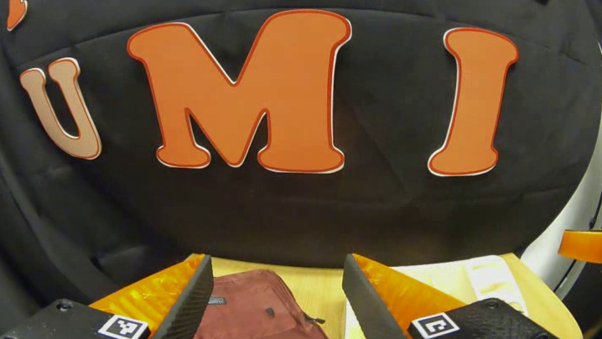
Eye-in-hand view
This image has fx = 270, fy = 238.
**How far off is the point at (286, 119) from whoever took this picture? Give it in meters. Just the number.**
0.335

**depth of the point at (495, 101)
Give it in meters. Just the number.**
0.288

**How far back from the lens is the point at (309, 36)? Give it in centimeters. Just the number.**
26.7

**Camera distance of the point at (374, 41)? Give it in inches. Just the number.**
10.6

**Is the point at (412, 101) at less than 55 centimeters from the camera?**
Yes

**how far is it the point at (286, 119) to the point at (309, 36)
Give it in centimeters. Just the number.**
12.2

